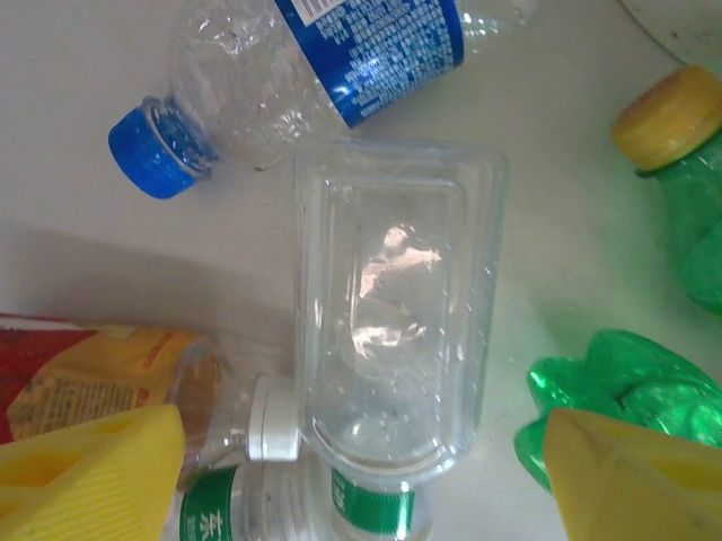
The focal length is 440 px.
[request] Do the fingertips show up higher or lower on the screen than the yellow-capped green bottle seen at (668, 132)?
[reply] lower
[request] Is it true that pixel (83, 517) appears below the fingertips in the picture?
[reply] yes
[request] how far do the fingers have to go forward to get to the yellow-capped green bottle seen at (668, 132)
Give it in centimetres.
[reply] 6.5cm
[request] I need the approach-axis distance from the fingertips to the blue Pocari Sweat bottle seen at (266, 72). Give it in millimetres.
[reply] 65mm
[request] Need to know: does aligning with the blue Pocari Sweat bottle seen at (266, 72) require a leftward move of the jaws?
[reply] yes
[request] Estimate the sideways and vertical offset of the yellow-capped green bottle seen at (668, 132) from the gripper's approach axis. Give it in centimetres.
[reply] right 8.9cm and up 5.1cm
